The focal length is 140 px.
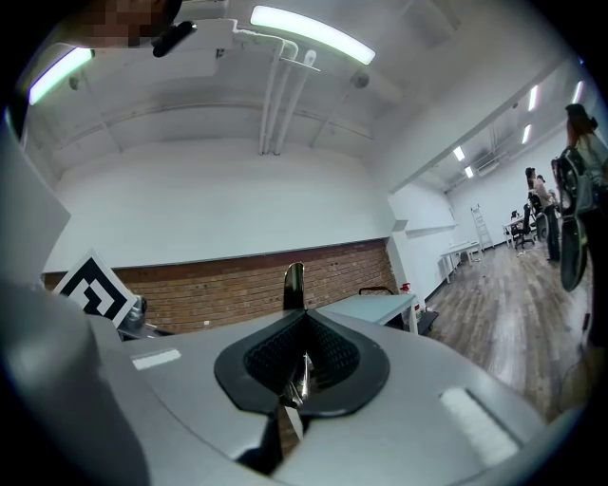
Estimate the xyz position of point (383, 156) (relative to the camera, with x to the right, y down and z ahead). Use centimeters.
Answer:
(128.8, -139.1, 201.5)

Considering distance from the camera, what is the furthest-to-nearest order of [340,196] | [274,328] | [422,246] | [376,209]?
[422,246] > [376,209] > [340,196] > [274,328]

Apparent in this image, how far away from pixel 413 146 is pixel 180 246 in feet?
9.797

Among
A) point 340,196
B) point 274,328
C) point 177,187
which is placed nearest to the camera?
point 274,328

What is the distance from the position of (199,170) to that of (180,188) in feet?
0.942

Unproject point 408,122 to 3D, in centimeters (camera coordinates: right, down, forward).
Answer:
(148.8, -168.7, 144.5)

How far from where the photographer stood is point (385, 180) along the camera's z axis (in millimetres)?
2098

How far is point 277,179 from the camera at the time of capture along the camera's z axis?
5.218 ft

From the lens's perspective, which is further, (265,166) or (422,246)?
(422,246)

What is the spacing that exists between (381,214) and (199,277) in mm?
2520

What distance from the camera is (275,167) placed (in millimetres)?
1636

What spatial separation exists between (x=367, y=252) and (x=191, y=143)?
2.768 m

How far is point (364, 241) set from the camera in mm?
1970

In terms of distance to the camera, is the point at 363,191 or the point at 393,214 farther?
the point at 363,191

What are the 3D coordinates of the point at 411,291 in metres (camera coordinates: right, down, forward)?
(1.361, 0.675, 1.533)

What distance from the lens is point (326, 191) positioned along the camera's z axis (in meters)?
1.819

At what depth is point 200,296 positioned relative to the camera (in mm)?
1060

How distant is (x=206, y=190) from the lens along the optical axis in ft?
4.056

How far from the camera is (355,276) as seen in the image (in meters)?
1.730

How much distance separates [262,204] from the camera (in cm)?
142.1

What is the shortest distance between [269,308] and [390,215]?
2.062 metres

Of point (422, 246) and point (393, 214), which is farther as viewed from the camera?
point (422, 246)

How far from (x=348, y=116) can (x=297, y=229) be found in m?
1.909
